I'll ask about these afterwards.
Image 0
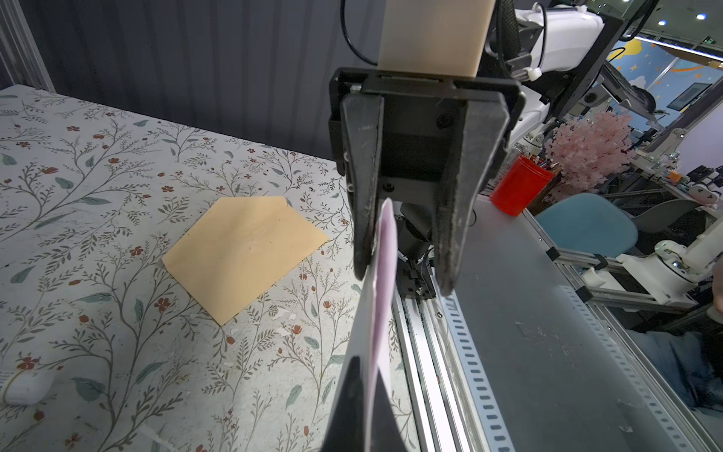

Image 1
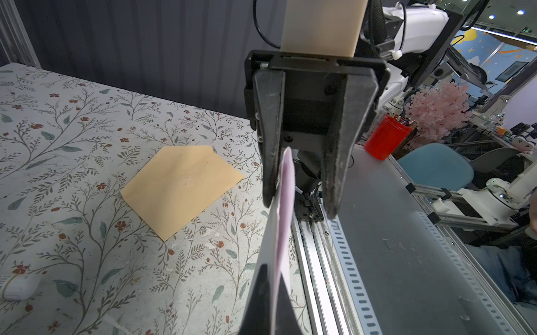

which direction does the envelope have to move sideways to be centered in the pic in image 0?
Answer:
right
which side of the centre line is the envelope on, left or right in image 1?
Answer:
left
